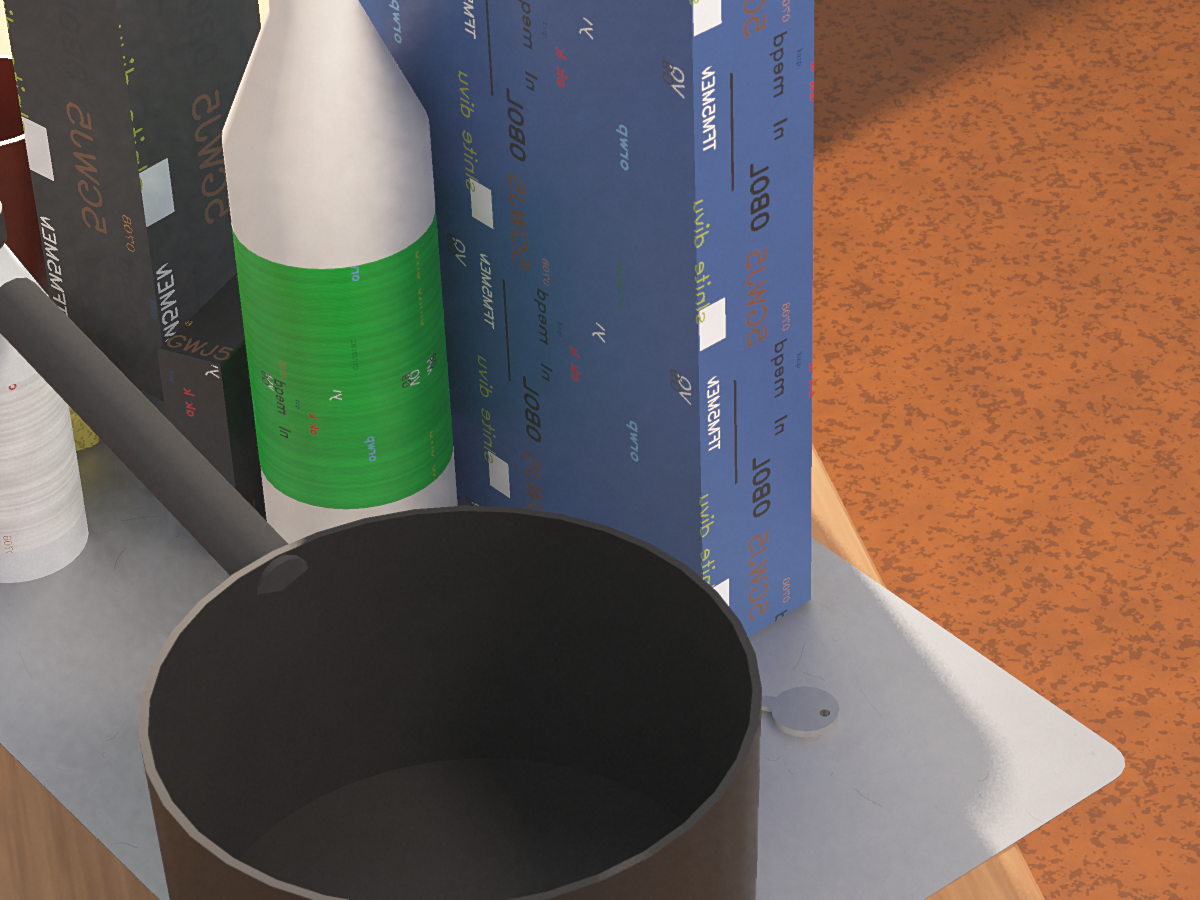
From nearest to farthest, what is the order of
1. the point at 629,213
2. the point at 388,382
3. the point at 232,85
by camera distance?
1. the point at 629,213
2. the point at 388,382
3. the point at 232,85

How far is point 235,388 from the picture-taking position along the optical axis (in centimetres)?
128.1

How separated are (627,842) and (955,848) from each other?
11.5 cm

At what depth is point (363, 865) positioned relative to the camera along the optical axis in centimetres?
115.8

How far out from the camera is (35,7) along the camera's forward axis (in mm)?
1318

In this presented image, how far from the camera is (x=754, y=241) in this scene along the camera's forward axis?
1154mm

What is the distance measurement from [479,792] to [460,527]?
0.106 m

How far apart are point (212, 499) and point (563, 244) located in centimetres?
16.2

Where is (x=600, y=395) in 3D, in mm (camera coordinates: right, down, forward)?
(0, -20, 1220)

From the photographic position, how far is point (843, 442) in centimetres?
267.4

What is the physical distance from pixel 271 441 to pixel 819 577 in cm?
21.9

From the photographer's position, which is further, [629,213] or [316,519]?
[316,519]

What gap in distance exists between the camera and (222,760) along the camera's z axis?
3.725 ft

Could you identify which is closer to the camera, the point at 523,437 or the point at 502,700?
the point at 502,700

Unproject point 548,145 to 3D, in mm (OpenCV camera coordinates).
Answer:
(-18, -109, 1177)

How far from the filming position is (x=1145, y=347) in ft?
9.082

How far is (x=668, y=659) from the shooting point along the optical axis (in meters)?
1.135
